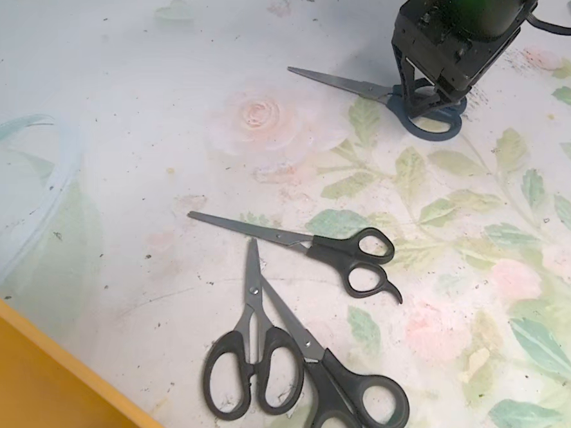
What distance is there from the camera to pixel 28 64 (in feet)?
1.427

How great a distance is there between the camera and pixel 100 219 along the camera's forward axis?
34.3 centimetres

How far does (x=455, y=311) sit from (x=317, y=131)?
0.184 metres

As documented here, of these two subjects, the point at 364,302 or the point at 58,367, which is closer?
the point at 58,367

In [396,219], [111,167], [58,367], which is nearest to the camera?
[58,367]

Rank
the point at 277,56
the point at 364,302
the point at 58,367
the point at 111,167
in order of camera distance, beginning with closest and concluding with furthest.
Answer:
the point at 58,367, the point at 364,302, the point at 111,167, the point at 277,56

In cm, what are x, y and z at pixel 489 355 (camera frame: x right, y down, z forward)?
(13.5, 8.9, 26.0)

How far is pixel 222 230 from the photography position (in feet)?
1.086

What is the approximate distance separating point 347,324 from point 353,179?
116 mm

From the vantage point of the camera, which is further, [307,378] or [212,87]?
[212,87]

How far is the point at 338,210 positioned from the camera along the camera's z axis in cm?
33.4

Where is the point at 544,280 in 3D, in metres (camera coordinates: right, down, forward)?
(0.193, 0.047, 0.286)

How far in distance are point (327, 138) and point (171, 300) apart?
0.171 m

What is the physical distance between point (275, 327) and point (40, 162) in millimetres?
213

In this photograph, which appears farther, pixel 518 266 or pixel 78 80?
pixel 78 80

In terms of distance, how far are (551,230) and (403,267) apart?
0.427 ft

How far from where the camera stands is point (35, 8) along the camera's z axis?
47.8 centimetres

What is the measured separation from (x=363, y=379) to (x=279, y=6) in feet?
1.214

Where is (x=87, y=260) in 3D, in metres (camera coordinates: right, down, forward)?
(-0.123, 0.031, 0.325)

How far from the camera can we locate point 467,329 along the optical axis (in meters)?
0.272

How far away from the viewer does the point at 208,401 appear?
0.263 m

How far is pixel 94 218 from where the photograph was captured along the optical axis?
0.343 metres

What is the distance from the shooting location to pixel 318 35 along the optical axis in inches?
17.77
